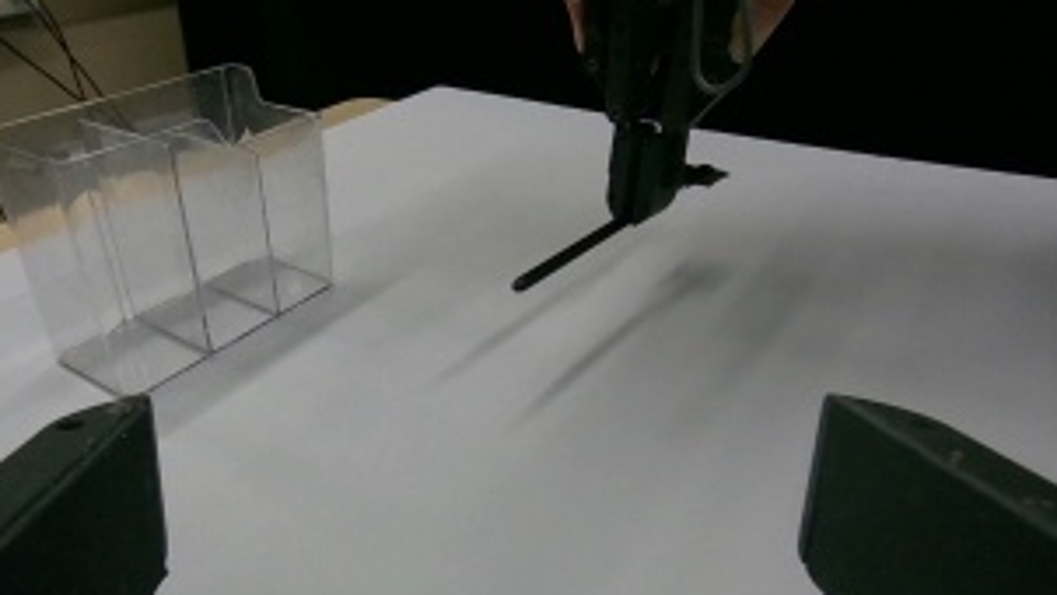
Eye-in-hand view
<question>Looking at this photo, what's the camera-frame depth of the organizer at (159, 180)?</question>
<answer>Close to 28.1 cm.</answer>
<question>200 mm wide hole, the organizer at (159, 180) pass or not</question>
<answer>yes</answer>
